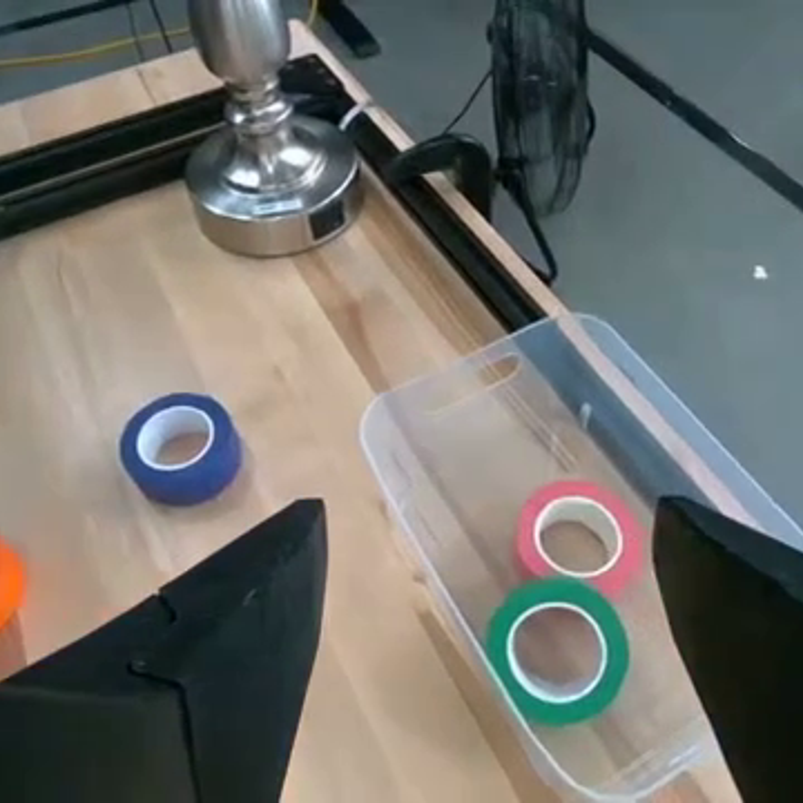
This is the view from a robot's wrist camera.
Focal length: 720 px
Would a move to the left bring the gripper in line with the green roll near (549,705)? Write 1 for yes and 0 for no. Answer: 0
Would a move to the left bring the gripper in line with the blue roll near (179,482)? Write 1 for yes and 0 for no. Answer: 1
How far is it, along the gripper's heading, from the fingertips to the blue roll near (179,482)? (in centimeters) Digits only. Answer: 25
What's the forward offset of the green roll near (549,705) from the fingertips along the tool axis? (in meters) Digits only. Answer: 0.14
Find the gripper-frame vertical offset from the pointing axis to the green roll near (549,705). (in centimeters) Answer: down 17
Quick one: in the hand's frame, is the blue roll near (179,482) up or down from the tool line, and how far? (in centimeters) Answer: down 12
